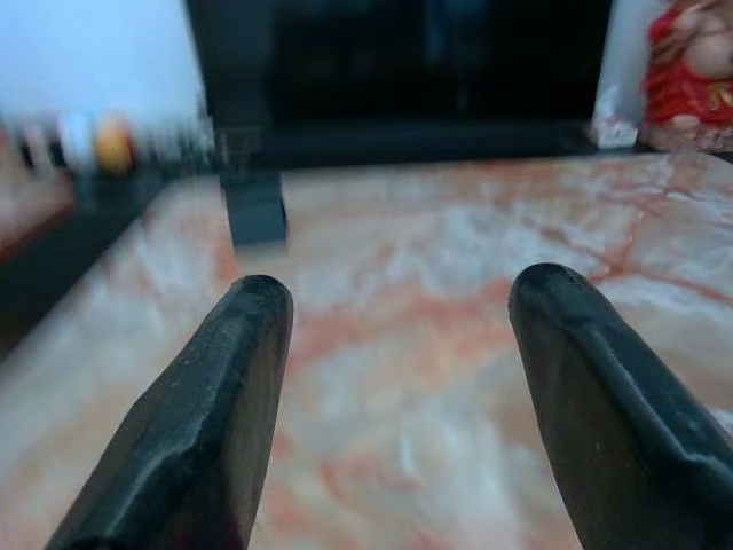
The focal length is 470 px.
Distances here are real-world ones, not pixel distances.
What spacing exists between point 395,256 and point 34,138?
2.636 feet

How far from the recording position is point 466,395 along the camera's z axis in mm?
353

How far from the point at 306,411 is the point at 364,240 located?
27.7 centimetres

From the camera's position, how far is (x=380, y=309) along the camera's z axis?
455 mm

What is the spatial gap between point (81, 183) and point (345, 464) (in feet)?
3.10

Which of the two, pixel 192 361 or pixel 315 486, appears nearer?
pixel 192 361

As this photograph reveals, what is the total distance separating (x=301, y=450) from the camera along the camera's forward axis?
0.33m

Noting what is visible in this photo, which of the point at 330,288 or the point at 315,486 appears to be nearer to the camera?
the point at 315,486

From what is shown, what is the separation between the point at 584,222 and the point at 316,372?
0.39 meters

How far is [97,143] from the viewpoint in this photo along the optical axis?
1039mm

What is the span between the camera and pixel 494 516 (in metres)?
0.27

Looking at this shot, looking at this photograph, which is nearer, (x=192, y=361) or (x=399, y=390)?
(x=192, y=361)

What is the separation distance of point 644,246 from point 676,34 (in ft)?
3.02

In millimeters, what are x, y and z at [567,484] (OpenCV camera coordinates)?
(33, 34, 76)

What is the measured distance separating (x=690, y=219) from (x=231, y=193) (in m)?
0.56

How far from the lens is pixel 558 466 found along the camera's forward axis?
7.9 centimetres

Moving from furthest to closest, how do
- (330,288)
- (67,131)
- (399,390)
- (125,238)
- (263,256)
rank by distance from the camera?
1. (67,131)
2. (125,238)
3. (263,256)
4. (330,288)
5. (399,390)

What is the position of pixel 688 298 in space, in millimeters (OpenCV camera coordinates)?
(300, 22, 430)

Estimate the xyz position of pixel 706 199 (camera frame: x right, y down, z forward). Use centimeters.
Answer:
(44.1, -9.8, 60.0)

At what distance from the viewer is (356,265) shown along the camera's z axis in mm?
534

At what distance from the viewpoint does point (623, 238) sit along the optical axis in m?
0.53

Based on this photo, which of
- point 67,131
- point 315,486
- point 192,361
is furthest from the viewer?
point 67,131

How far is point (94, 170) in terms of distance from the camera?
1036 millimetres
